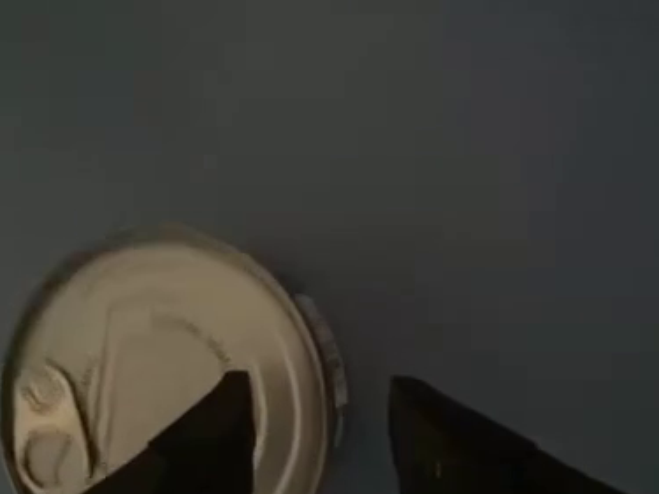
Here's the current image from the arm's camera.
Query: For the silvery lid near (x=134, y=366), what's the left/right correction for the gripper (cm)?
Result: 4.5 left
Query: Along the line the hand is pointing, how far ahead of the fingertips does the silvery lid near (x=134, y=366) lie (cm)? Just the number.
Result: 2.8
